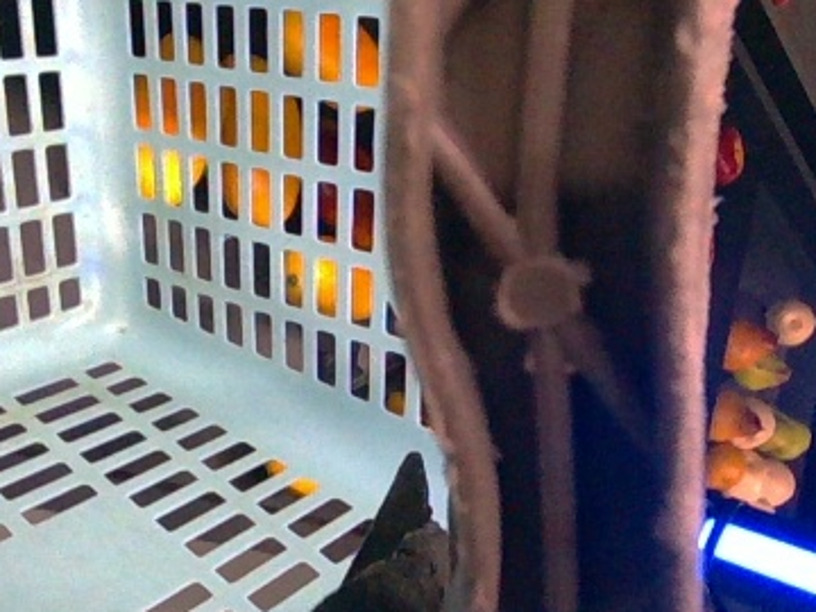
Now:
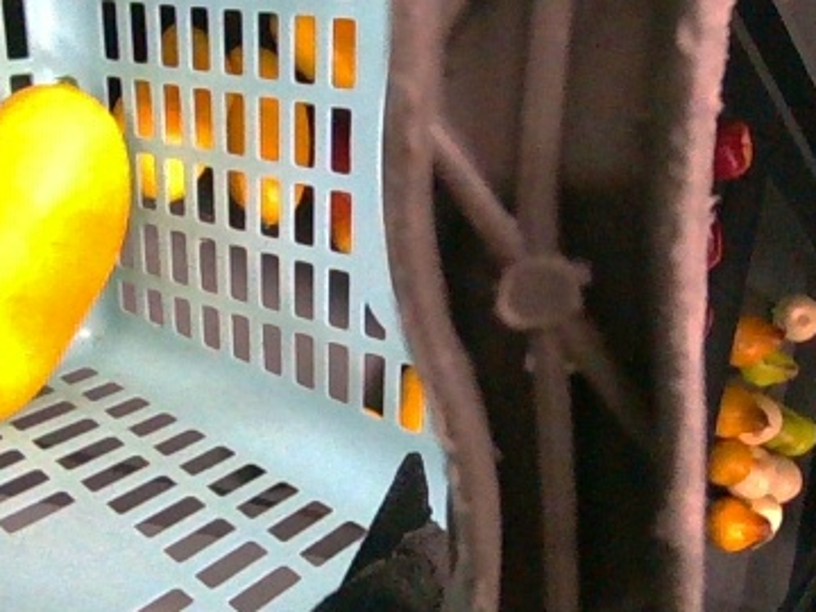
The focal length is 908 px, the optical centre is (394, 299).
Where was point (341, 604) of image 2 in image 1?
on the gripper
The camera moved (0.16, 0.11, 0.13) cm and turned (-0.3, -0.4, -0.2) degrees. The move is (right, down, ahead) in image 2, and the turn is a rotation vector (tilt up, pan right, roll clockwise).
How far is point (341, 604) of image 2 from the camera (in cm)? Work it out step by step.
In image 1: it moves with the camera, so can't triangulate
Depth: about 8.1 cm
